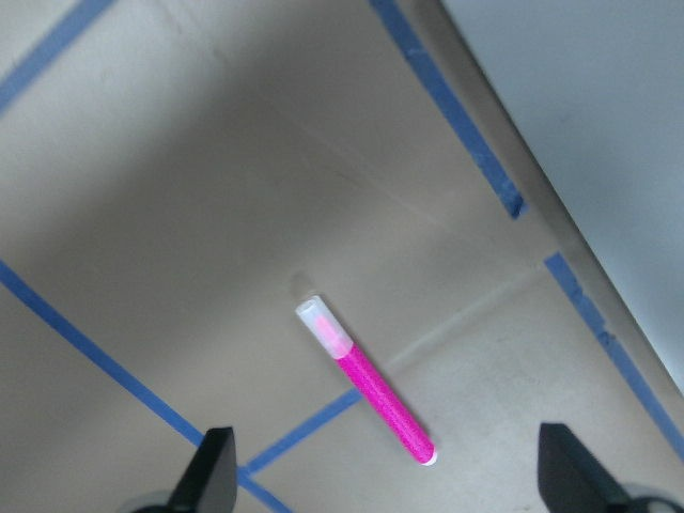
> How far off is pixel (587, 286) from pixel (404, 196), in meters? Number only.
0.119
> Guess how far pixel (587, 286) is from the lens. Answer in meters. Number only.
0.282
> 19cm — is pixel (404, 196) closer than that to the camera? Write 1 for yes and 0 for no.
0
